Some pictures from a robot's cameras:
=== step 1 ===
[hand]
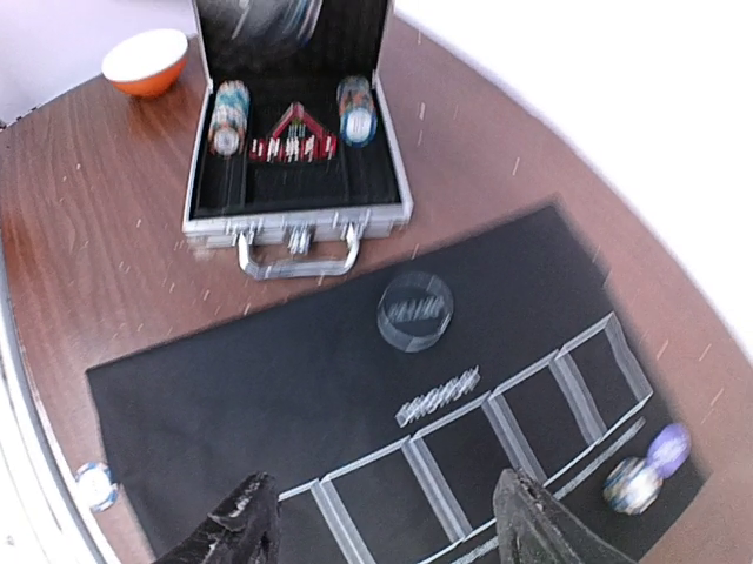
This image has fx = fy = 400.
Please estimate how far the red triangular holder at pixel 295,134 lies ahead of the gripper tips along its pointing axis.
Around 15 inches.
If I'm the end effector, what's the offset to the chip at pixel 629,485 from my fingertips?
Right: 8 inches / down: 7 inches / forward: 4 inches.
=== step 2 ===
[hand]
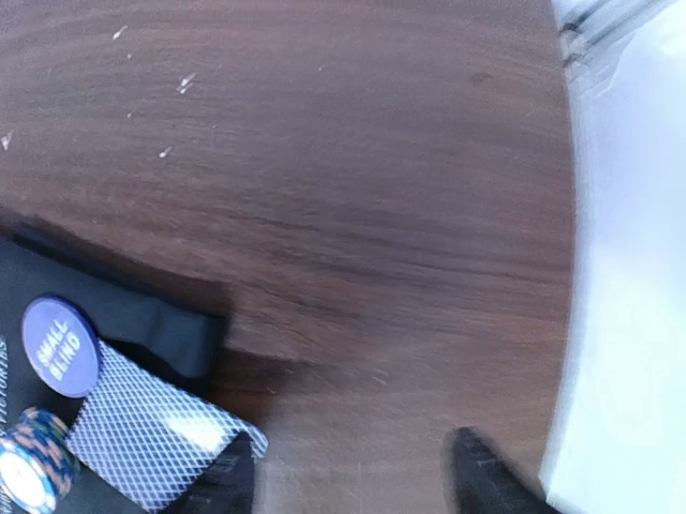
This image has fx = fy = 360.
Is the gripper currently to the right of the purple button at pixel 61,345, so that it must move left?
Yes.
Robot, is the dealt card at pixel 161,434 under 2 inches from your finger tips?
No.
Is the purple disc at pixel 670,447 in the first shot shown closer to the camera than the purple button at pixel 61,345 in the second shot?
No.
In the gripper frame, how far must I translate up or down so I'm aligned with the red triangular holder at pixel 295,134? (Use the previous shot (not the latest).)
Up: 3 inches.
